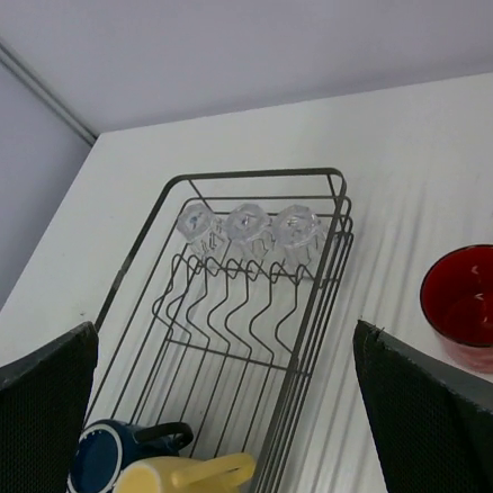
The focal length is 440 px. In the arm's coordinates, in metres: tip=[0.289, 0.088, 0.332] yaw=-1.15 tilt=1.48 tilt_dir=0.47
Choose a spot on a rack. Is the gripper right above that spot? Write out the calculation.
Rack: pixel (211, 342)
Going straight down, the gripper lands at: (407, 476)
Offset right in the picture ≈ -0.201 m
Offset up in the picture ≈ 0.175 m
Picture right, in the arm's axes = (cos(yaw), sin(yaw)) = (cos(-1.15), sin(-1.15)) = (0.408, -0.913)
Picture up, in the arm's axes = (-sin(yaw), cos(yaw)) = (0.913, 0.408)
Move = offset right × picture right + offset up × picture up = -0.201 × (0.408, -0.913) + 0.175 × (0.913, 0.408) = (0.078, 0.255) m
New position = tip + move = (0.289, 0.088) + (0.078, 0.255) = (0.367, 0.343) m
Length of the move = √(0.078² + 0.255²) = 0.267 m
Lined up (within 0.02 m)? 0.267 ≥ 0.02, so no
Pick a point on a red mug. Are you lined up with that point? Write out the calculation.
Red mug: pixel (485, 293)
Going straight down, the gripper lands at: (407, 476)
Offset right in the picture ≈ 0.106 m
Offset up in the picture ≈ 0.138 m
Picture right, in the arm's axes = (cos(yaw), sin(yaw)) = (cos(-1.15), sin(-1.15)) = (0.408, -0.913)
Picture up, in the arm's axes = (-sin(yaw), cos(yaw)) = (0.913, 0.408)
Move = offset right × picture right + offset up × picture up = 0.106 × (0.408, -0.913) + 0.138 × (0.913, 0.408) = (0.169, -0.040) m
New position = tip + move = (0.289, 0.088) + (0.169, -0.040) = (0.458, 0.048) m
Length of the move = √(0.169² + (-0.040)²) = 0.174 m
Lined up (within 0.02 m)? 0.174 ≥ 0.02, so no
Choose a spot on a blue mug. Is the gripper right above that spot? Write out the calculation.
Blue mug: pixel (110, 445)
Going straight down, the gripper lands at: (407, 476)
Offset right in the picture ≈ -0.249 m
Offset up in the picture ≈ 0.036 m
Picture right, in the arm's axes = (cos(yaw), sin(yaw)) = (cos(-1.15), sin(-1.15)) = (0.408, -0.913)
Picture up, in the arm's axes = (-sin(yaw), cos(yaw)) = (0.913, 0.408)
Move = offset right × picture right + offset up × picture up = -0.249 × (0.408, -0.913) + 0.036 × (0.913, 0.408) = (-0.069, 0.242) m
New position = tip + move = (0.289, 0.088) + (-0.069, 0.242) = (0.220, 0.330) m
Length of the move = √((-0.069)² + 0.242²) = 0.252 m
Lined up (within 0.02 m)? 0.252 ≥ 0.02, so no
